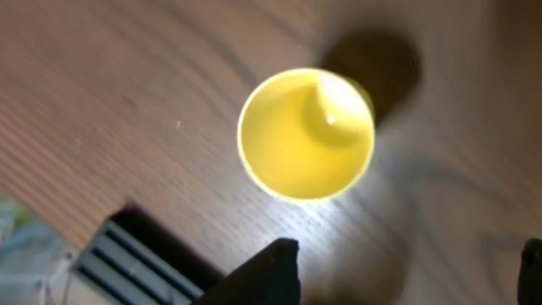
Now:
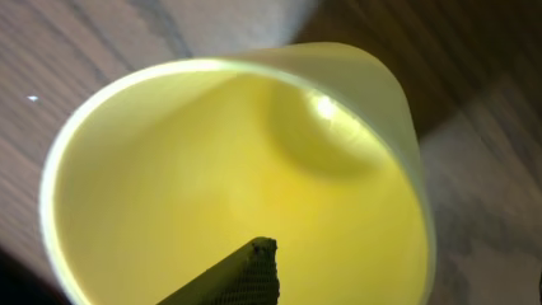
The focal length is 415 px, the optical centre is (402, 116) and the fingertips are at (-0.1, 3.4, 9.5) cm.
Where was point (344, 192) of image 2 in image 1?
[337, 153]
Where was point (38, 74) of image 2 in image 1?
[183, 110]
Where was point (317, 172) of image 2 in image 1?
[325, 143]
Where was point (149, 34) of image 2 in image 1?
[241, 84]
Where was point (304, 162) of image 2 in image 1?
[319, 138]
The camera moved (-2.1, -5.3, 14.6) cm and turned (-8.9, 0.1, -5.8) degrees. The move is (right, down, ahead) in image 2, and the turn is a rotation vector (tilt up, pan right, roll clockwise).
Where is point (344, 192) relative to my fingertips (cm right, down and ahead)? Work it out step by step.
Match in image 1: (337, 153)
Lens distortion: small
With the camera's turn undone = (337, 153) rotated by (8.9, -0.1, 5.8) degrees = (336, 82)
Parallax in y = 82 - 192 = -110 px
Pixels from centre = 82 - 116 = -34 px
Depth = (focal length * move down - pixels from centre * move ahead) / parallax = (415 * (-5.3) - (-34) * 14.6) / (-110) = (-2199.5 - (-496.4)) / (-110) = -1703.1 / (-110) = 15.5 cm
Right of the camera = (x - centre x) * depth / focal length = (344 - 402) * 15.5 / 415 = -2.2 cm
Down from the camera = (y - centre y) * depth / focal length = (192 - 116) * 15.5 / 415 = 2.8 cm
From the fingertips = (right, down, depth) - fingertips = (-2.2, 2.8, 15.5) - (-0.1, 3.4, 9.5) = (-2.1, -0.6, 6.0) cm
Is that point where the fingertips would close? no
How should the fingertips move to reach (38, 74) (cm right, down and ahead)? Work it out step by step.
Match in image 1: (183, 110)
Lens distortion: small
With the camera's turn undone = (183, 110) rotated by (8.9, -0.1, 5.8) degrees = (183, 22)
Parallax in x = 183 - 38 = 145 px
Pixels from centre = 183 - 402 = -219 px
Depth = (focal length * move right - pixels from centre * move ahead) / parallax = (415 * (-2.1) - (-219) * 14.6) / 145 = (-871.5 - (-3197.4)) / 145 = 2325.9 / 145 = 16.0 cm
Right of the camera ≈ -14.2 cm
Down from the camera ≈ -1.7 cm
From the fingertips = (right, down, depth) - fingertips = (-14.2, -1.7, 16.0) - (-0.1, 3.4, 9.5) = (-14.1, -5.1, 6.5) cm
Is that point where the fingertips would close? no
